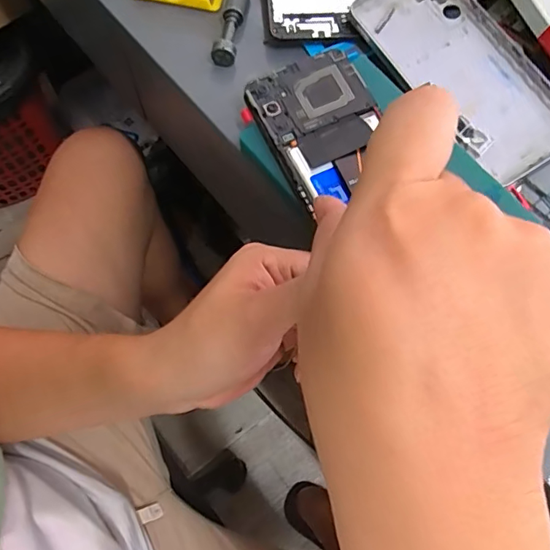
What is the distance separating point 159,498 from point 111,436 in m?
0.078

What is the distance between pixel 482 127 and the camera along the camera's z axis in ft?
1.053

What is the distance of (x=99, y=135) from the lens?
54.8 cm

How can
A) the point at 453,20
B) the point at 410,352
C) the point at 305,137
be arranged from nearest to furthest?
the point at 410,352 → the point at 305,137 → the point at 453,20

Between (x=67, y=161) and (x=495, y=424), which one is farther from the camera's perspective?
(x=67, y=161)

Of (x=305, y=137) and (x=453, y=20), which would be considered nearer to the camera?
(x=305, y=137)

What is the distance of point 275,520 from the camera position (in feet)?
2.948

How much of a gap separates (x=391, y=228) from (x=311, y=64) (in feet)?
0.685

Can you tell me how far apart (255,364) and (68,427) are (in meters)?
0.178

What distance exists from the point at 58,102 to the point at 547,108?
105.3 centimetres

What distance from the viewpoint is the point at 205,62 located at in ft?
1.120

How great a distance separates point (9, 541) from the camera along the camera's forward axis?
0.322 m

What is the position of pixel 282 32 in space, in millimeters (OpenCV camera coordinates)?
(4, -173, 336)

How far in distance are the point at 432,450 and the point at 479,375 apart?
0.024 m

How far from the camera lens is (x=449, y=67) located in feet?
1.082

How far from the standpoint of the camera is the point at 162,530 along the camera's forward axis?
1.516ft

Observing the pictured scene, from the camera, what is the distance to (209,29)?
351 mm

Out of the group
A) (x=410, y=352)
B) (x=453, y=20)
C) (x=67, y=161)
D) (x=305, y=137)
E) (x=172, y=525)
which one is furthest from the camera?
(x=67, y=161)

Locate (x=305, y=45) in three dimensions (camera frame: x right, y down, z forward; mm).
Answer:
(21, -166, 340)

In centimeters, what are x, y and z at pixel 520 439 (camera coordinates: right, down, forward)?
(6.7, 4.5, 13.8)

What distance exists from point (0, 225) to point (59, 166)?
66.4 cm

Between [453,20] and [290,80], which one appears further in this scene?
[453,20]

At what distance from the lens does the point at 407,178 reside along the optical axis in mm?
149
